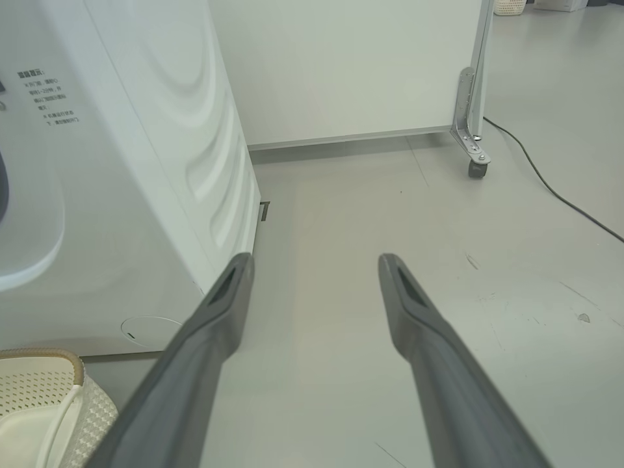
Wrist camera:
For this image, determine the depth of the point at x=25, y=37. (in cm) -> I'd say 20.6 cm.
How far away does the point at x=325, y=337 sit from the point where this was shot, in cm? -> The camera is 54.1 cm from the point at x=325, y=337.
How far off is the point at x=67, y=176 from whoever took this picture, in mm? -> Depth: 282 mm.
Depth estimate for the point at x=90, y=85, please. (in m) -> Roughly 0.236 m from the viewpoint.
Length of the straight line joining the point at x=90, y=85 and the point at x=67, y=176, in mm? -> Approximately 95 mm.
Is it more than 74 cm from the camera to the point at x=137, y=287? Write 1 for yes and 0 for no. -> 0
